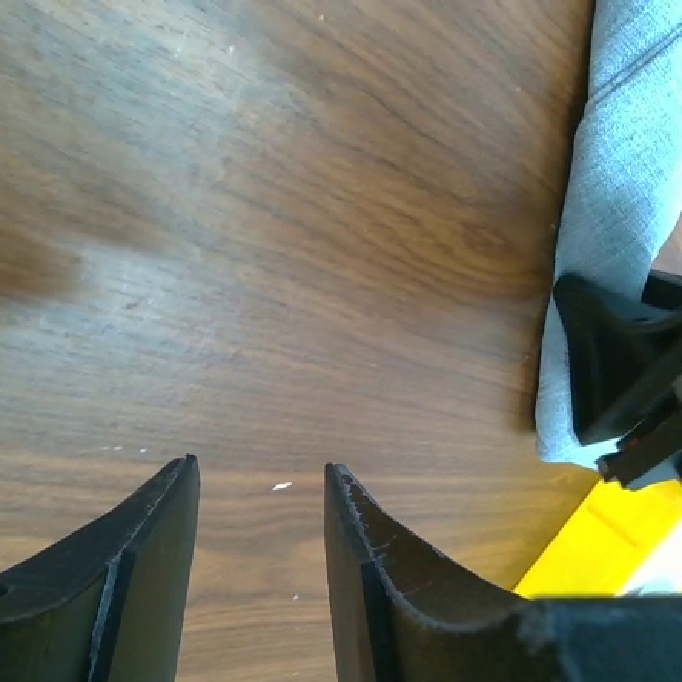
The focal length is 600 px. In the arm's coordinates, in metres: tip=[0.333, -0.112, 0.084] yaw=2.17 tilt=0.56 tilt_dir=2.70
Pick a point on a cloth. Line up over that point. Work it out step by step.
Cloth: at (662, 54)
Where the gripper would land: (163, 344)
Offset right in the image ≈ 0.179 m
Offset up in the image ≈ 0.085 m
Image right, in the arm's axes = (cos(yaw), sin(yaw)) = (cos(2.17), sin(2.17)) = (-0.564, 0.826)
Image up, in the arm's axes = (-sin(yaw), cos(yaw)) = (-0.826, -0.564)
Move = offset right * image right + offset up * image up = 0.179 * (-0.564, 0.826) + 0.085 * (-0.826, -0.564) = (-0.171, 0.100) m
Target = tip + move = (0.333, -0.112) + (-0.171, 0.100) = (0.162, -0.012) m
Length of the move = sqrt((-0.171)^2 + 0.100^2) = 0.198 m
Lined up before moving (within 0.02 m)? 0.198 >= 0.02, so no
